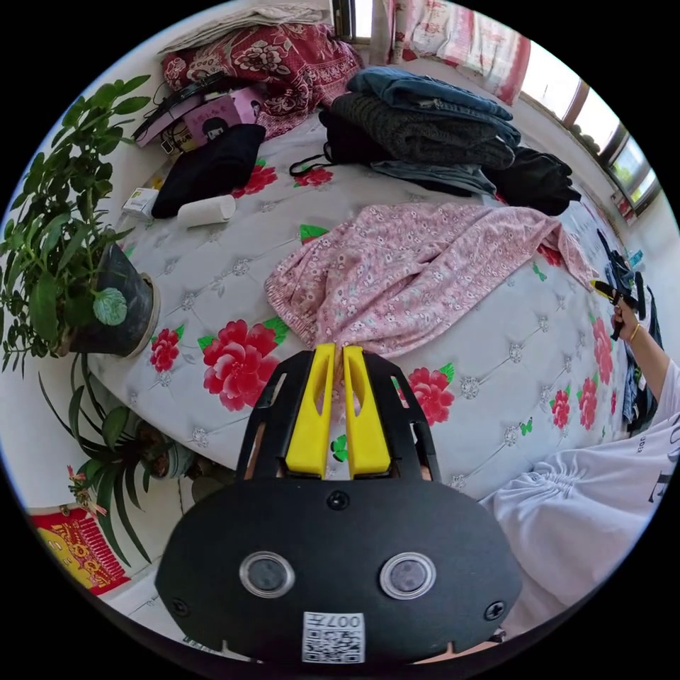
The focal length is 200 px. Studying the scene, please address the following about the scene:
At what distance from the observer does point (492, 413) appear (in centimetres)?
25.6

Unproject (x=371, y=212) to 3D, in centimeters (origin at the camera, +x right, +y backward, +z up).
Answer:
(5.3, -31.1, 23.8)

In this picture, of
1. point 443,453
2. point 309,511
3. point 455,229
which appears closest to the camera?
point 309,511

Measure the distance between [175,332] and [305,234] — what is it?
30.8 cm

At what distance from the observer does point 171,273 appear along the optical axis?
0.328m

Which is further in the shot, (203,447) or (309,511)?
(203,447)

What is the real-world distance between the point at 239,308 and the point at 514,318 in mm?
500

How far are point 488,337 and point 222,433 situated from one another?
46.1cm

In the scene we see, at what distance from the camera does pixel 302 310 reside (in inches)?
11.36

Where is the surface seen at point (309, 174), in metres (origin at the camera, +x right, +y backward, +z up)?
(-0.076, -0.367, 0.403)

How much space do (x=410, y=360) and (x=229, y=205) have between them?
0.470m

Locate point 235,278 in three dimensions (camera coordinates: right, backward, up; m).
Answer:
(-0.190, -0.315, 0.119)

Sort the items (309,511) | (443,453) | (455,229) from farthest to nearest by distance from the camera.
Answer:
(455,229)
(443,453)
(309,511)

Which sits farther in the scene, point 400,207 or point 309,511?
point 400,207

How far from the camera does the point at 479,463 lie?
0.782 feet

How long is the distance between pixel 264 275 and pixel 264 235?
3.63 inches

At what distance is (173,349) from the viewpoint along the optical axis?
11.46 inches

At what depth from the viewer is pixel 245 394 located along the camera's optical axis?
27.3cm

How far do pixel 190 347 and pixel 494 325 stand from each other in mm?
535

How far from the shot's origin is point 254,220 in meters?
0.340

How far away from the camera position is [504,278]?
0.305m

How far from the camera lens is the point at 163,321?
1.002ft
